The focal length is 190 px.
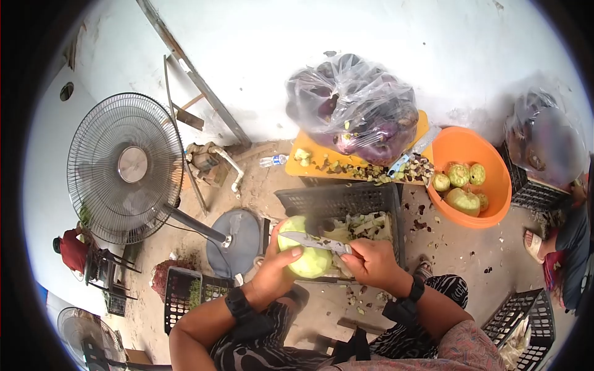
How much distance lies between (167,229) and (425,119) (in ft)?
6.30

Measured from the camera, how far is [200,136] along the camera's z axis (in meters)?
1.44

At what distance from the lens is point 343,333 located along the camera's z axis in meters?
0.67

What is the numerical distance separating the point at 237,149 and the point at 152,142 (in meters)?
1.07

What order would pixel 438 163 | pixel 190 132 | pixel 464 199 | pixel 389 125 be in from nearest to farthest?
pixel 389 125, pixel 464 199, pixel 438 163, pixel 190 132

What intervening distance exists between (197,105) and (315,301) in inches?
58.20

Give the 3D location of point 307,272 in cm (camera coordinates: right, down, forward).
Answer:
(-1.0, 11.3, 26.6)

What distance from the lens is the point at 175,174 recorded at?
518 mm

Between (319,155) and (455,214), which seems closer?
(455,214)

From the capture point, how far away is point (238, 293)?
255 millimetres

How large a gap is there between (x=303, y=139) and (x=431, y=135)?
1.816ft

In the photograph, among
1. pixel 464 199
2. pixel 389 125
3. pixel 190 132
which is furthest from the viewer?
pixel 190 132

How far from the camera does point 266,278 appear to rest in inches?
10.22

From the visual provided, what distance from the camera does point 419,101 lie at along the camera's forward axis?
0.84 meters

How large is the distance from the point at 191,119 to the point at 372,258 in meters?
1.31

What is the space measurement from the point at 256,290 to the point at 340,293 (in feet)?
1.98

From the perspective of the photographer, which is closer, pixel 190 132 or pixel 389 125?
pixel 389 125

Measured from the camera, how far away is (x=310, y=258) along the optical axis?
0.26 metres

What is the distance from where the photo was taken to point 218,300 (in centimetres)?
24.7

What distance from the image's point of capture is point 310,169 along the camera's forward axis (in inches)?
29.51

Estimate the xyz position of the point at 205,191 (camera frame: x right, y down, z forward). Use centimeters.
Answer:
(-85.1, -3.5, 132.1)

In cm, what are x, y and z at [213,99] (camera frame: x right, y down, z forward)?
(-67.4, -64.8, 102.8)

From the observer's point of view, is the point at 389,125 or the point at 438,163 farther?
the point at 438,163
